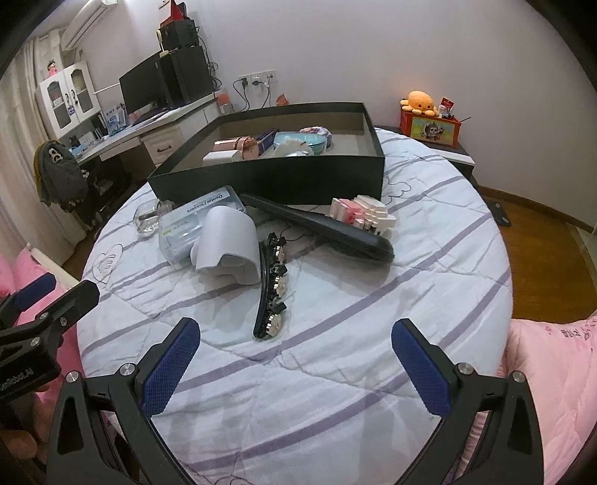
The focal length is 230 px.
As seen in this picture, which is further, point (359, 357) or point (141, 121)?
point (141, 121)

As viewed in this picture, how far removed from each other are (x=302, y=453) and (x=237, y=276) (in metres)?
0.136

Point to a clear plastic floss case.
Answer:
(190, 223)

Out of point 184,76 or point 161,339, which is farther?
point 184,76

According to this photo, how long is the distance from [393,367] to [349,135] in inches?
14.17

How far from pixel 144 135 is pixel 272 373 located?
54.70 inches

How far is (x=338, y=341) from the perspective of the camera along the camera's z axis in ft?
0.456

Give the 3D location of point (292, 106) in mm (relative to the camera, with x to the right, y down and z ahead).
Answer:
(-3, -268, 351)

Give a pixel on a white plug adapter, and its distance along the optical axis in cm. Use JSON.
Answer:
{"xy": [229, 247], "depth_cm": 15.8}

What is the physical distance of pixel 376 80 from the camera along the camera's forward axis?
3.191ft

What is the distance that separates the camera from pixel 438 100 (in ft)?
3.042

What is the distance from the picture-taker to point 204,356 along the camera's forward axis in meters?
0.143

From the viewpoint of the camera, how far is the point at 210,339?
15.1 cm

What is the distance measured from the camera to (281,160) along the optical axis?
7.89 inches

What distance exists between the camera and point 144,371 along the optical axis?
0.199 feet

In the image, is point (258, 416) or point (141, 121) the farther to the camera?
point (141, 121)

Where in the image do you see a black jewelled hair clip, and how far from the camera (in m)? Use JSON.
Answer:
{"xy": [272, 287], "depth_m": 0.167}

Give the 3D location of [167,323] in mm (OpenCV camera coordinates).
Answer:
(-104, 56, 163)

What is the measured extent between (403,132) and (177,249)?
4.327ft

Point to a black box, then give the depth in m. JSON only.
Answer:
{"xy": [283, 175], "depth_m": 0.213}

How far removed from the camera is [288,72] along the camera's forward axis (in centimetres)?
105.1

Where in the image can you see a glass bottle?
(149, 218)

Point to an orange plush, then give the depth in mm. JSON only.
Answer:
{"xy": [419, 102], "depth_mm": 841}
